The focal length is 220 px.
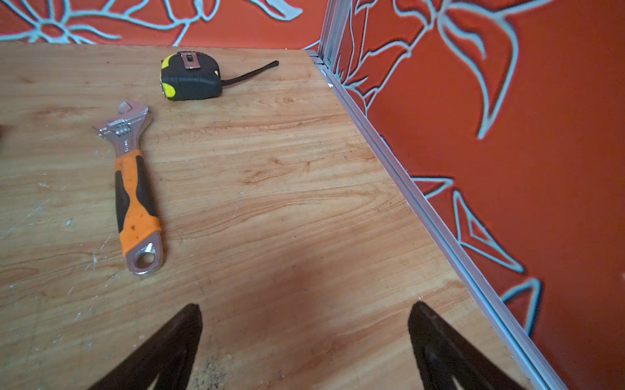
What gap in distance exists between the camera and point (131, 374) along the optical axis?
2.40 inches

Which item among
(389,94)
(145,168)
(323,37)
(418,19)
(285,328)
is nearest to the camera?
(285,328)

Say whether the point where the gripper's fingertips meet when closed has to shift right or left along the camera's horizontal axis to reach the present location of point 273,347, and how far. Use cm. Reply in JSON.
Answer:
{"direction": "left", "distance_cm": 2.5}

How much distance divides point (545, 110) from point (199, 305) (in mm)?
340

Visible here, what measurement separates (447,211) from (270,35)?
44.0 cm

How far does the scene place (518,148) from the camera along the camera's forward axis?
224 millimetres

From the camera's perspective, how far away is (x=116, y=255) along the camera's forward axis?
0.179 meters

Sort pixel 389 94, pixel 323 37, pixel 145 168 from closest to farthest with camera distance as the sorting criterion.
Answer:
pixel 145 168 < pixel 389 94 < pixel 323 37

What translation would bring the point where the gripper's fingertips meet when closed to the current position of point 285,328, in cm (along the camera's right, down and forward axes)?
(-1.8, 5.0, 7.7)

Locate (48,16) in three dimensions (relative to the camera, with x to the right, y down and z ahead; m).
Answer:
(-0.377, -0.238, 0.318)

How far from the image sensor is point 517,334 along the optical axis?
0.238 meters

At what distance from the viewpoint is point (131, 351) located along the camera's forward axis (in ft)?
0.484

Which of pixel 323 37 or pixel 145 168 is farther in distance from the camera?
pixel 323 37

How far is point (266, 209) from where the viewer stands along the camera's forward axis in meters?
0.229

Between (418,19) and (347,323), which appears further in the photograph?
(418,19)

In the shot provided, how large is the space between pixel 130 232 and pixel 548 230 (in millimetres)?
390

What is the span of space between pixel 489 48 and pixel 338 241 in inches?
9.83

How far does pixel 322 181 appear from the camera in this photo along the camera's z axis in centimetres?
26.6

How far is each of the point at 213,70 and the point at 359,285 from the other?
1.015 ft

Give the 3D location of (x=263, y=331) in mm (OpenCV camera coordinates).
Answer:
(-34, 101, 168)

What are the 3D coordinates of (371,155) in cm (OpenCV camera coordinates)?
(9.2, -4.8, 31.1)

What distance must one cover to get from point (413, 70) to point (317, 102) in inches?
5.77

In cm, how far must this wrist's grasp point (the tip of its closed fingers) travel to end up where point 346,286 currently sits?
11.4

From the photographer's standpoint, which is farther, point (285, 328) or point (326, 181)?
point (326, 181)

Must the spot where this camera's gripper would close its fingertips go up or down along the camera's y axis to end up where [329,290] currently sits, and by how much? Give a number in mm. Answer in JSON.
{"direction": "down", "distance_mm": 31}

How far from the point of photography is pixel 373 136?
0.385 m

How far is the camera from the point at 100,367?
14.1 centimetres
